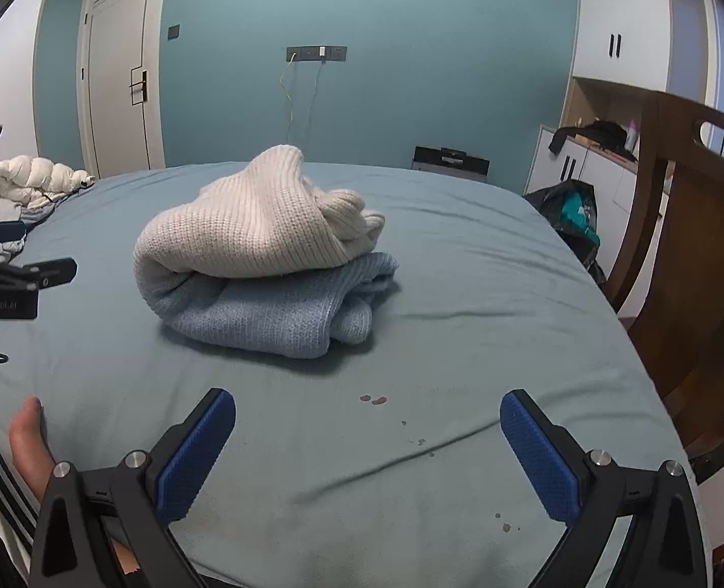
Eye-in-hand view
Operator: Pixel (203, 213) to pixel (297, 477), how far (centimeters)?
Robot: 26.4 cm
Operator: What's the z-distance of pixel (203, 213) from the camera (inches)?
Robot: 10.9 in
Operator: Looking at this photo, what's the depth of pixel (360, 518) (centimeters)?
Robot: 20.8 cm
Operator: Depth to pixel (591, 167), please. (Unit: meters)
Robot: 1.036 m
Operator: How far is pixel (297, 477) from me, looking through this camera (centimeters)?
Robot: 23.3 cm
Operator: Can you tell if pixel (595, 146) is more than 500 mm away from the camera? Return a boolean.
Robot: True
